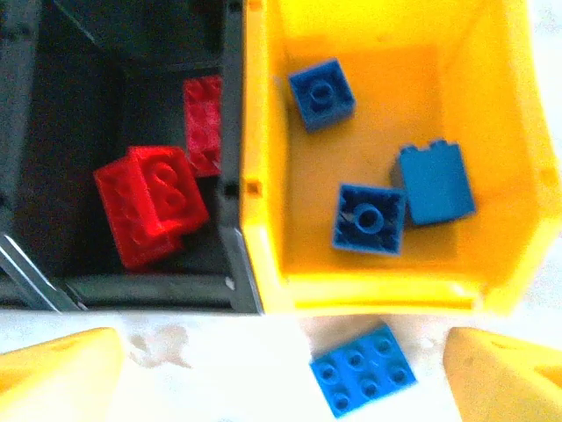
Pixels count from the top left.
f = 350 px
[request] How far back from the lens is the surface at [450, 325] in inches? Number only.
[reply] 7.7
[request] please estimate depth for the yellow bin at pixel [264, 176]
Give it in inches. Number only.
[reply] 5.7
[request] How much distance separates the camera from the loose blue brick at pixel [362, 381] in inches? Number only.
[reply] 7.0
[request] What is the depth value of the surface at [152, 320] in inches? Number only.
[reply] 8.7
